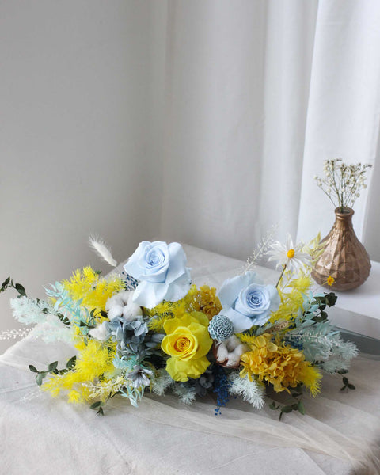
Between the dried bunch of baby's breath and the blue rose bloom at pixel [158, 272], the lens is nearest to the blue rose bloom.
From where the picture was taken, the yellow hydrangea cluster at pixel [279, 365] is about 93.0 cm away.
In camera coordinates, the yellow preserved rose at pixel [187, 345] has a depth of 92.7 cm.
